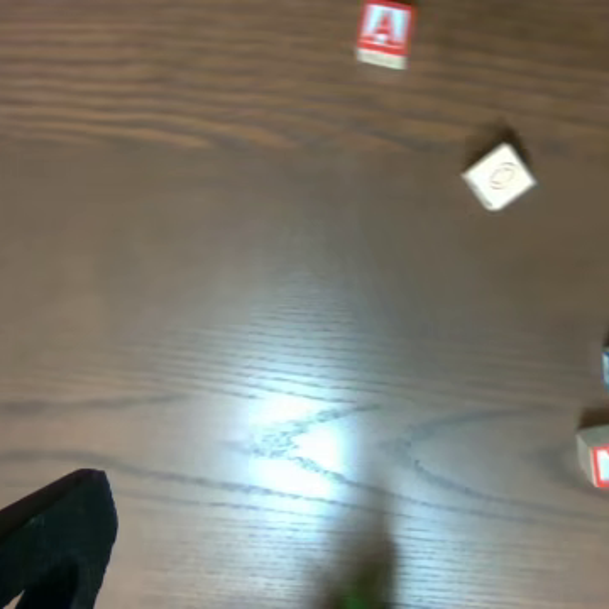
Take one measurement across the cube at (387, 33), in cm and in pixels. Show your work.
Physical size ≈ 3.1 cm
Endpoints: (360, 28), (409, 37)
Apparent size = √((409 - 360)² + (37 - 28)²) = 50 px
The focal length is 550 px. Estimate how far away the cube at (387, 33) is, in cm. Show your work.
Distance from the camera = focal length × physical size / apparent size = 550 × 3.1 / 50 = 34.1 cm
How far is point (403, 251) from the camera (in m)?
0.385
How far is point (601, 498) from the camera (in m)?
0.409
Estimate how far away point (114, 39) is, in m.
0.370
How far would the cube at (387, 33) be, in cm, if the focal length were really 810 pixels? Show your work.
Distance from the camera = focal length × physical size / apparent size = 810 × 3.1 / 50 = 50.2 cm
